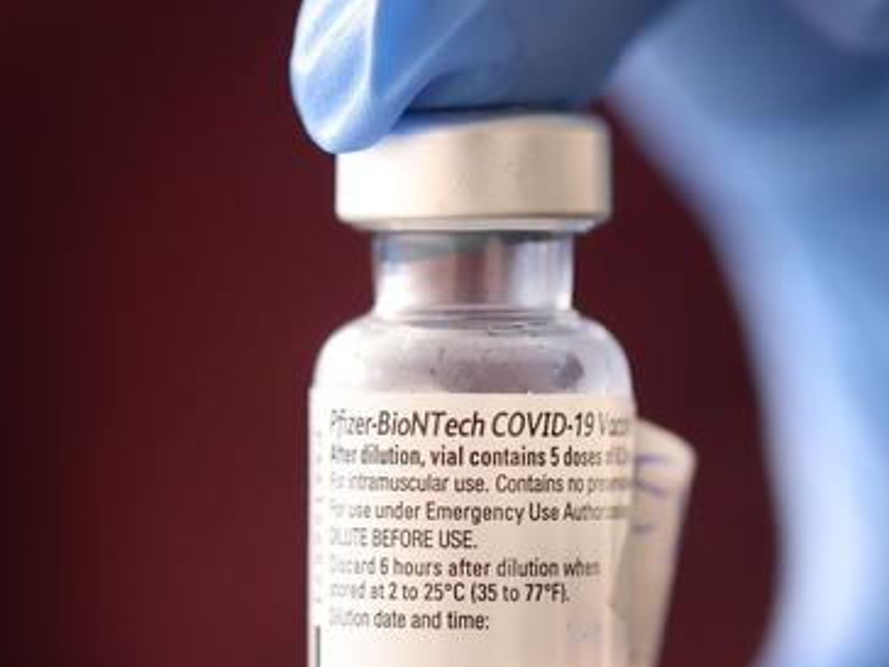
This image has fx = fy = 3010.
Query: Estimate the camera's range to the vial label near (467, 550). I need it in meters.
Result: about 0.151m
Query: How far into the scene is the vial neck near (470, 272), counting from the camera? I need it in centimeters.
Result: about 15.7cm
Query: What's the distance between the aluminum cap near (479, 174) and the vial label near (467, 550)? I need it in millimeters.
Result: about 19mm
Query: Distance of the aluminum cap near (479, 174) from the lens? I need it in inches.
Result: about 6.0in
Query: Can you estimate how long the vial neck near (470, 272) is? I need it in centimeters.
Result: about 1.0cm
